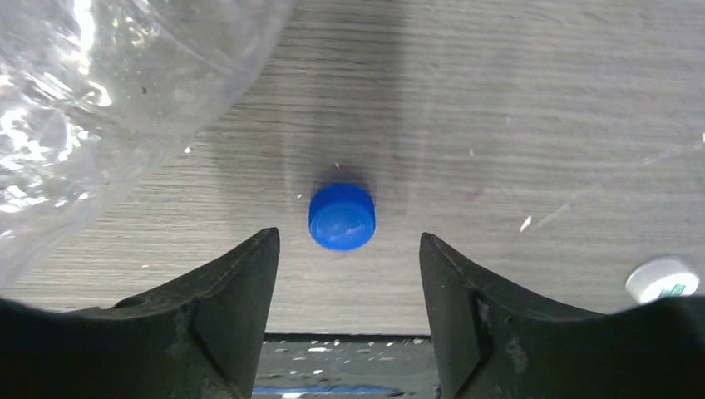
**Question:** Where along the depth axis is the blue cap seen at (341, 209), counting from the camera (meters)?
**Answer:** roughly 0.152 meters

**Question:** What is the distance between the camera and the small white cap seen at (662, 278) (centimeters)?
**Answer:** roughly 19.2 centimeters

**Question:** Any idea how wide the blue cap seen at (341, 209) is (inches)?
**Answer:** roughly 1.1 inches

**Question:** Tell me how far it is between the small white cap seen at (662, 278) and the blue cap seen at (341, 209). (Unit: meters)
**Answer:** roughly 0.181 meters

